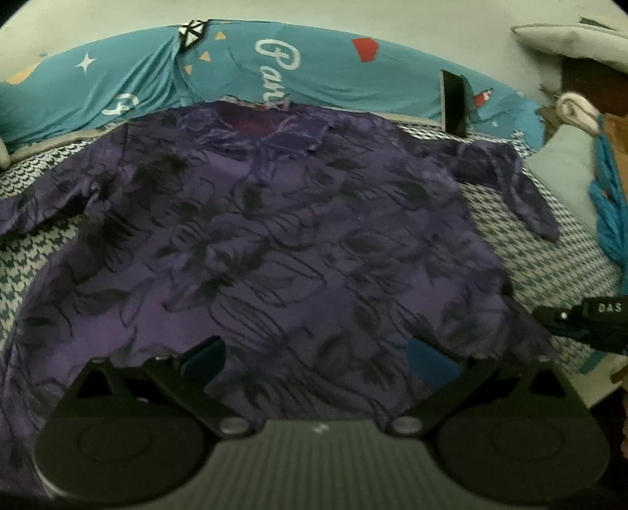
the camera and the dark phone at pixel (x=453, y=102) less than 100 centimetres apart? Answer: Yes
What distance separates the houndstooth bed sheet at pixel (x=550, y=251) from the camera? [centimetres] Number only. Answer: 34.7
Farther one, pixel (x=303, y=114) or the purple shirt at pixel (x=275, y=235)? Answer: pixel (x=303, y=114)
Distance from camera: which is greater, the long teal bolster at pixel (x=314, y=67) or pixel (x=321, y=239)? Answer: long teal bolster at pixel (x=314, y=67)
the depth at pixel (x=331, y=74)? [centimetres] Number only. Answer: 47.4
